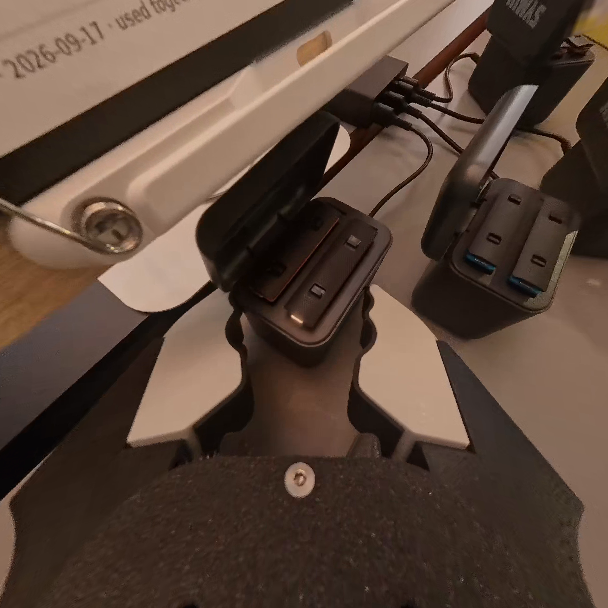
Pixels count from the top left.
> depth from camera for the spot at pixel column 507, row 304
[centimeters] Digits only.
11.4
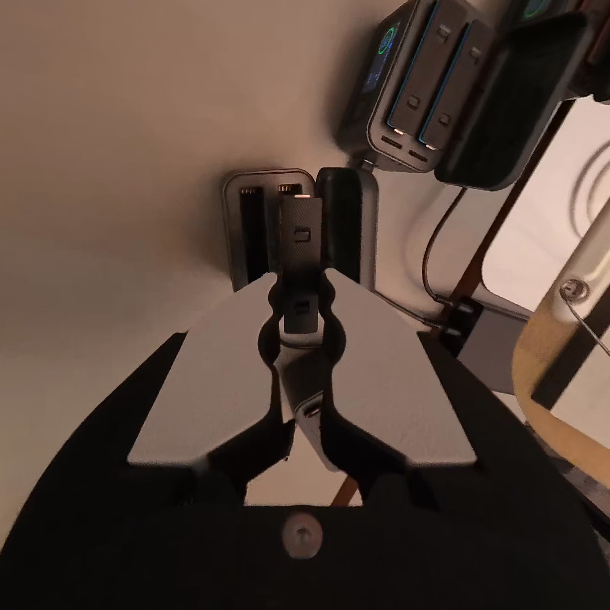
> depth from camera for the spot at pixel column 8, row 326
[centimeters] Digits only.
20.5
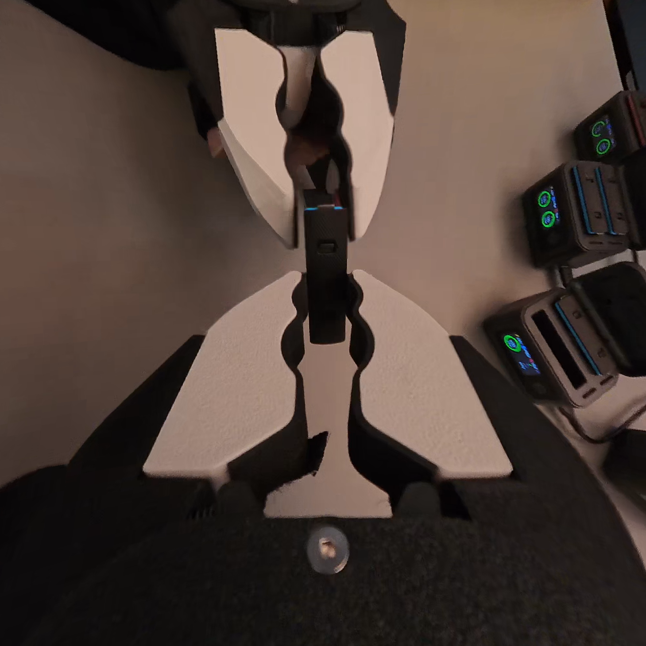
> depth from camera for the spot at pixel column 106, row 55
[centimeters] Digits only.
27.0
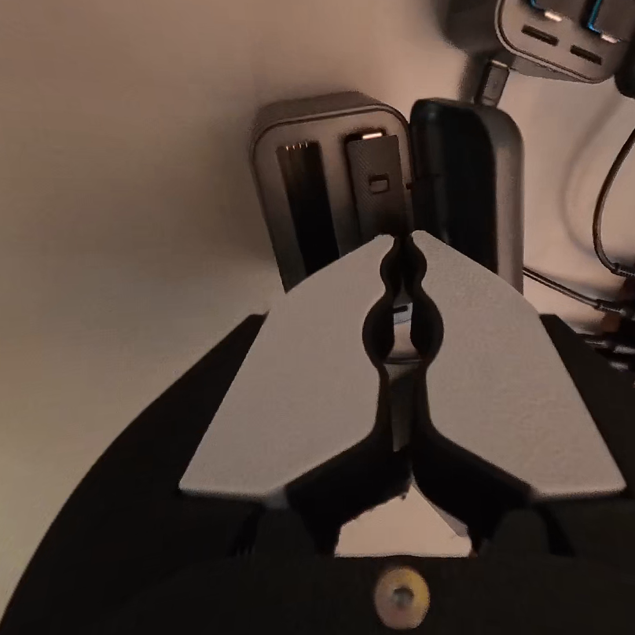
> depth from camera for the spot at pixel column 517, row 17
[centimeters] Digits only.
11.7
